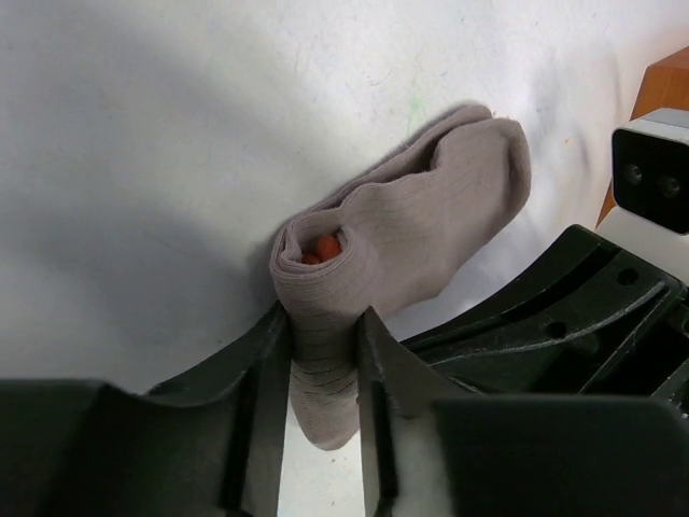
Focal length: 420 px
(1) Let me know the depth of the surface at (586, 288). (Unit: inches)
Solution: It's roughly 6.6 in from the lens.
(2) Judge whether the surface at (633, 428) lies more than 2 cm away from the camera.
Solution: Yep.
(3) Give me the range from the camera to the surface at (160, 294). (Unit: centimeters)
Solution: Depth: 12.2 cm.
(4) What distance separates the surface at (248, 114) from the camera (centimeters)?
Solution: Its depth is about 11.8 cm.
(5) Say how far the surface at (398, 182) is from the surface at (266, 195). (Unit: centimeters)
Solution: approx 5.3 cm
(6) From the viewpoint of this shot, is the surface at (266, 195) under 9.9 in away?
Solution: Yep.
